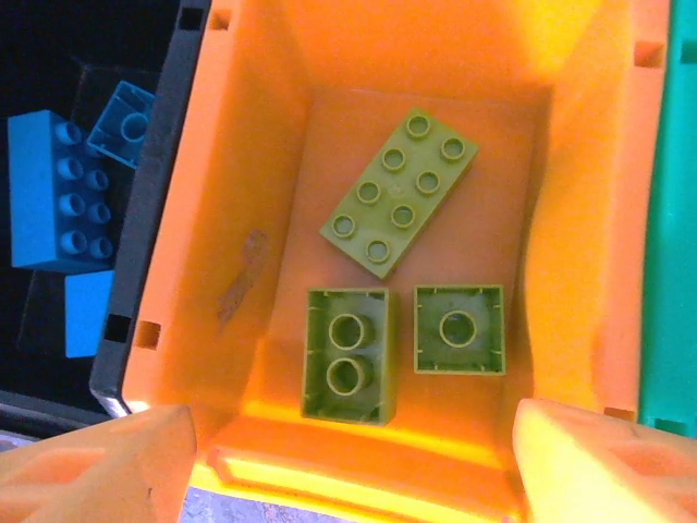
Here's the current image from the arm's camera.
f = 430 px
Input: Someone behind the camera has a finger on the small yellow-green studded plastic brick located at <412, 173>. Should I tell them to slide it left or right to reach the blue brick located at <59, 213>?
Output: Left
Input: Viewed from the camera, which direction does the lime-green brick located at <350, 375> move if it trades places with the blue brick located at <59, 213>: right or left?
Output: Left
